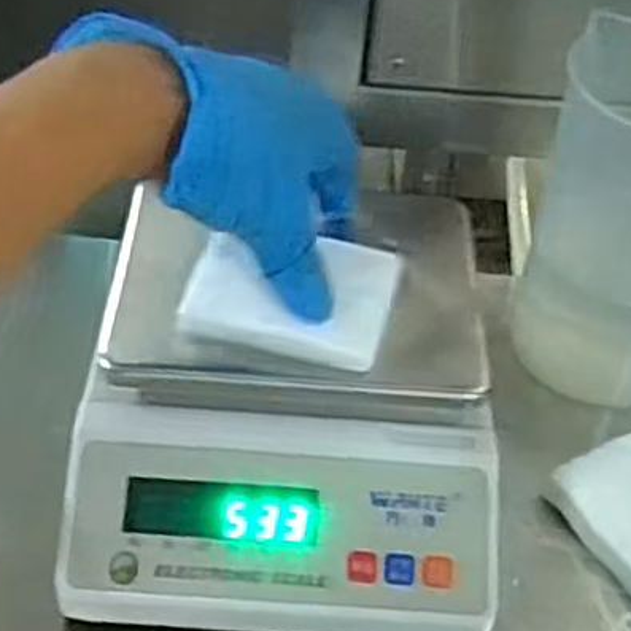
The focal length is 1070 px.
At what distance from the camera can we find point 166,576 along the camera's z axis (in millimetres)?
451

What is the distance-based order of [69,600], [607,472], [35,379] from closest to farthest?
[69,600], [607,472], [35,379]

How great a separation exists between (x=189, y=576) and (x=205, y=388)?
0.283ft

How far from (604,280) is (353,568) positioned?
204 mm

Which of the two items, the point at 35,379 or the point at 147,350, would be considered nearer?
the point at 147,350

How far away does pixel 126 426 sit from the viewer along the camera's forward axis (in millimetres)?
472

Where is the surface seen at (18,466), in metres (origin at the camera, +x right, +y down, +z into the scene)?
(-0.162, 0.082, 0.575)

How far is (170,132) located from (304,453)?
0.16m

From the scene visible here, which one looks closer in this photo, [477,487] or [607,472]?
[477,487]

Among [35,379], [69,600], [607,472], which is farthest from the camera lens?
[35,379]

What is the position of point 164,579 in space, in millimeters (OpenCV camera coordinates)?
(-65, 113, 451)

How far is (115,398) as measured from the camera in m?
0.48

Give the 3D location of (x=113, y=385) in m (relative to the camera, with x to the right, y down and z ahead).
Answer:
(-0.092, 0.032, 0.482)

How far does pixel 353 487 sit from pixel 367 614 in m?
0.06

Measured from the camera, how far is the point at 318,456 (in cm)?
47.5

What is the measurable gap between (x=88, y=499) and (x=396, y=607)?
0.14 meters

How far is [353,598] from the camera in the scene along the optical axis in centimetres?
45.3

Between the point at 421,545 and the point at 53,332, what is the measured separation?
25.4 cm

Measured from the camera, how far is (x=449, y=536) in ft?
1.51

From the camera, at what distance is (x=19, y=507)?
568 millimetres

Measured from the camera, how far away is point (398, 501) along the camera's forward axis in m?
0.47

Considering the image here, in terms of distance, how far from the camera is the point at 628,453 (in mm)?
542
